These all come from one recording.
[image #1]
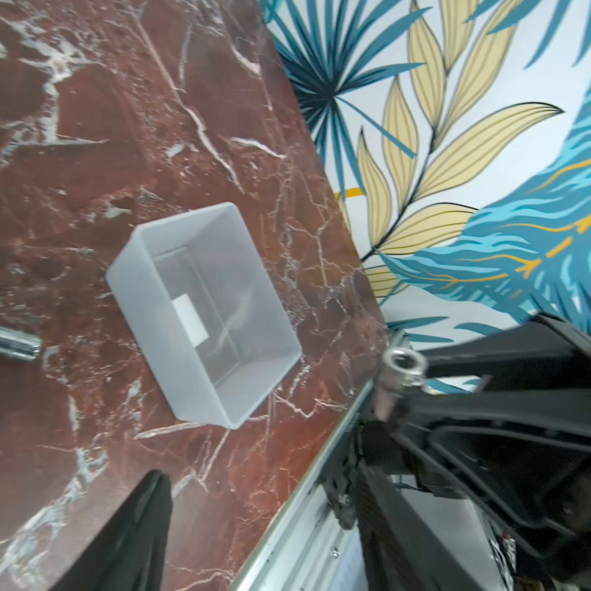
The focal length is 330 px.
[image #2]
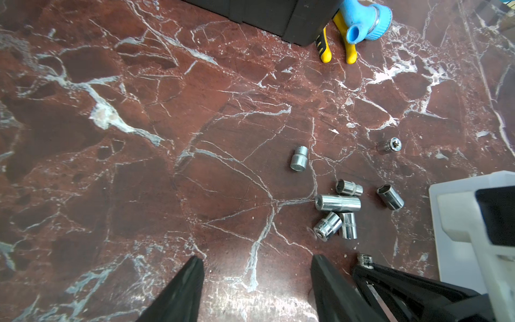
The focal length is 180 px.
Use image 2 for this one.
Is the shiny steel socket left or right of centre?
right
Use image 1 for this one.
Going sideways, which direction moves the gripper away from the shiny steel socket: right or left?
right
